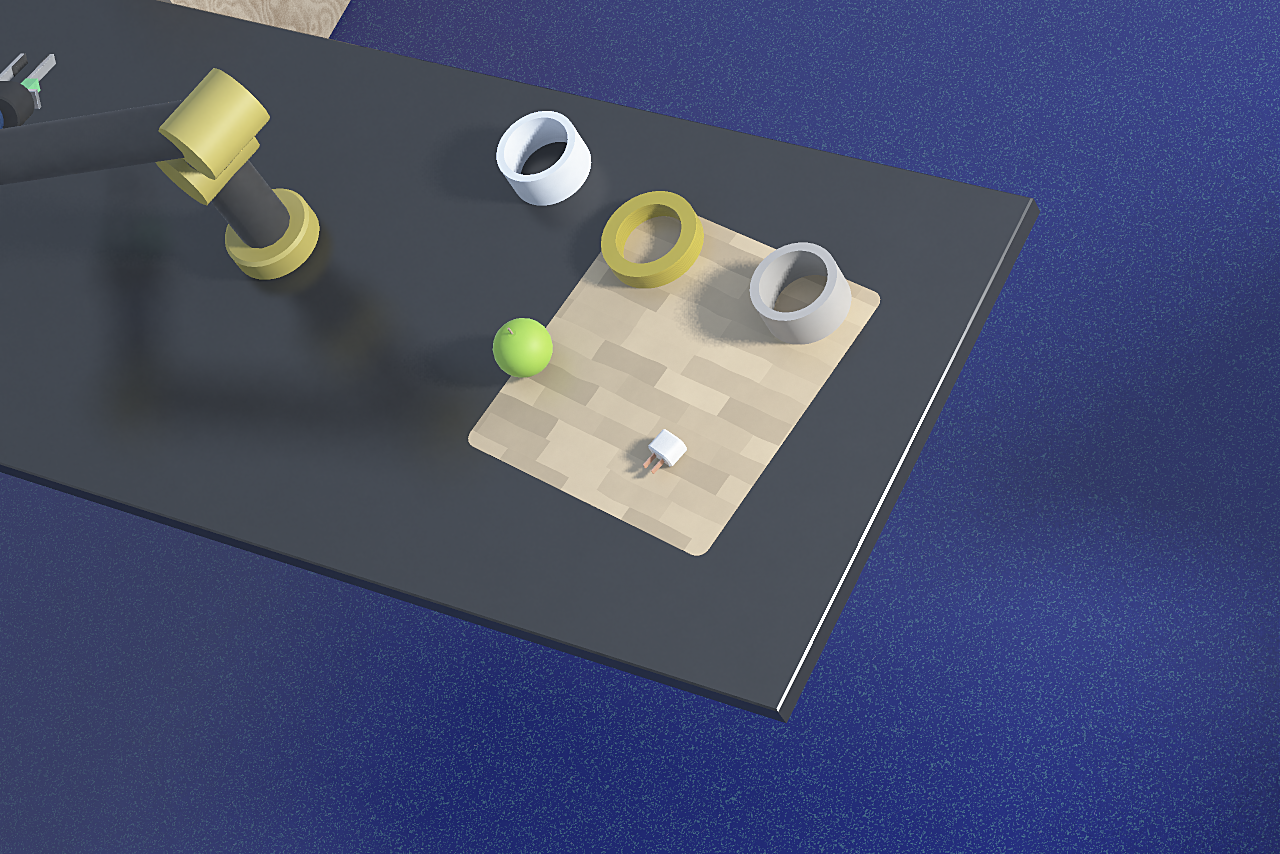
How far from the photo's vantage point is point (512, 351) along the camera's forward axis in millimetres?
4064

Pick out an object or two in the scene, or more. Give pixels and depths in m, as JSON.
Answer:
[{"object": "plug", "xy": [665, 450], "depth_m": 3.967}]

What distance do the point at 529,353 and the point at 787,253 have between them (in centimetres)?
29.7

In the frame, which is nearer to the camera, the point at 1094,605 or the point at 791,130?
the point at 1094,605

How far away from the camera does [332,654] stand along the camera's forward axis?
5011 millimetres

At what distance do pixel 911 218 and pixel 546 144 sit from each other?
1.530 feet

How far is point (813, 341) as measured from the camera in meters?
3.993

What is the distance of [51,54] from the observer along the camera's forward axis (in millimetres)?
4449

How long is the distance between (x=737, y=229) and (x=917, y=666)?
2.621ft

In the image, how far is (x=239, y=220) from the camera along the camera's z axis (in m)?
4.249

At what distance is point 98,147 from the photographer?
13.369ft

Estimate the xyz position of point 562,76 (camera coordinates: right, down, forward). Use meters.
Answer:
(-0.109, -0.493, 5.379)

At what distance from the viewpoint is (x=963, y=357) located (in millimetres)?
3941

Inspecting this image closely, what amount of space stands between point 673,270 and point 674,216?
0.080 meters

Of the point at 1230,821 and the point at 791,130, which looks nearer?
the point at 1230,821

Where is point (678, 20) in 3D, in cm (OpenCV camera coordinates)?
(5.4, -56.9, 535.4)

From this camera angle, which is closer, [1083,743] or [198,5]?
[1083,743]

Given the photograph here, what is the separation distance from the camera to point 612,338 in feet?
13.431
